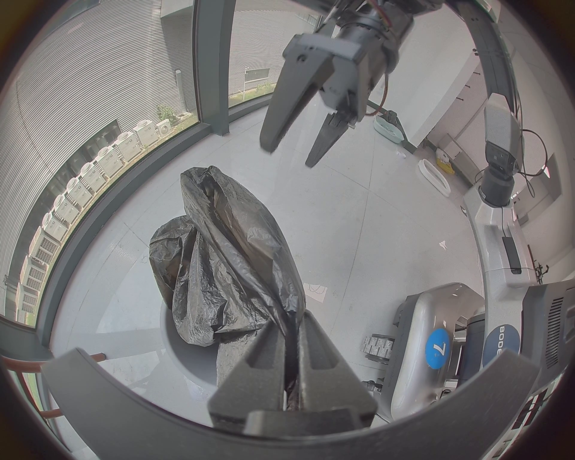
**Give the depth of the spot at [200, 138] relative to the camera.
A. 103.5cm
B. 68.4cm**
B

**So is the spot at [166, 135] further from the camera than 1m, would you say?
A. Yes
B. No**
B

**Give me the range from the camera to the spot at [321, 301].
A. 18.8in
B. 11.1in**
A

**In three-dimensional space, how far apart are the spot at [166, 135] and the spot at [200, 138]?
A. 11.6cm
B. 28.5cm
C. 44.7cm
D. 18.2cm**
D

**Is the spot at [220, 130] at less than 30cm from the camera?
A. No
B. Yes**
A

